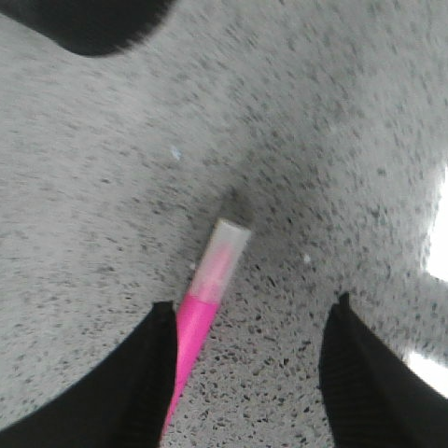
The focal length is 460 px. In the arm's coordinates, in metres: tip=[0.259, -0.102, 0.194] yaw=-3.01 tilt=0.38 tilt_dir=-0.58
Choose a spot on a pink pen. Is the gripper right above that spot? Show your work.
Pink pen: at (225, 247)
Going straight down, the gripper lands at: (303, 263)
Error right in the picture ≈ -0.033 m
Error up in the picture ≈ 0.005 m
Picture right, in the arm's axes = (cos(yaw), sin(yaw)) = (cos(-3.01), sin(-3.01)) = (-0.991, -0.131)
Picture up, in the arm's axes = (-sin(yaw), cos(yaw)) = (0.131, -0.991)
Move = error right × picture right + error up × picture up = -0.033 × (-0.991, -0.131) + 0.005 × (0.131, -0.991) = (0.033, -0.001) m
New position = tip + move = (0.259, -0.102) + (0.033, -0.001) = (0.292, -0.103) m
Length of the move = √(0.033² + (-0.001)²) = 0.033 m
Lined up (within 0.02 m)? 0.033 ≥ 0.02, so no
